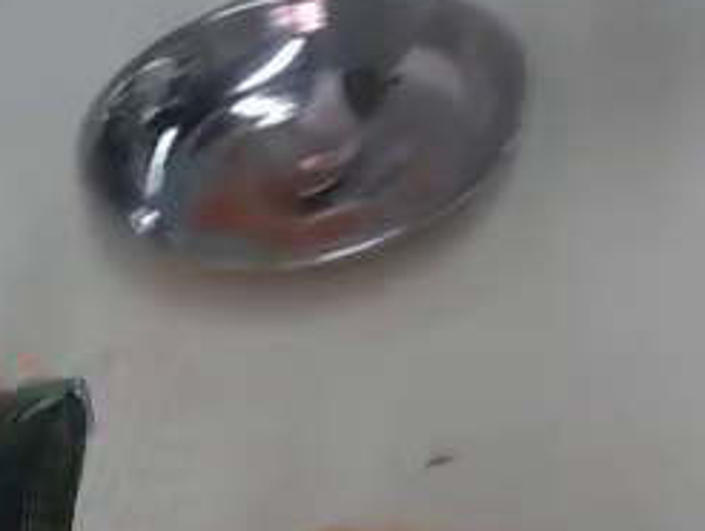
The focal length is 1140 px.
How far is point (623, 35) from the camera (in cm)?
40.8
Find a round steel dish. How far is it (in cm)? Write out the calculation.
Pixel: (247, 150)
Endpoints: (81, 164), (522, 90)
Apparent span = sqrt((522 - 81)**2 + (164 - 90)**2) = 447 px
True span ~ 14.1 cm
Distance = focal length * true span / apparent span = 1140 * 14.1 / 447 = 36.0 cm
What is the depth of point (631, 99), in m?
0.382
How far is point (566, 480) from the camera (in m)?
0.279
